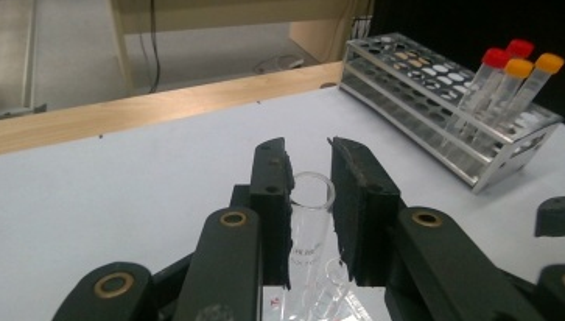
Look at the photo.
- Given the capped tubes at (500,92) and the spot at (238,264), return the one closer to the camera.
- The spot at (238,264)
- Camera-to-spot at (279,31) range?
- About 2.508 m
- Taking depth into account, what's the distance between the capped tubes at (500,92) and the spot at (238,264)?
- About 0.376 m
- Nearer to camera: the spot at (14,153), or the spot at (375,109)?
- The spot at (14,153)
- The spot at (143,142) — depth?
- About 0.374 m
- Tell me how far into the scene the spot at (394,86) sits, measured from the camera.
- About 0.442 m
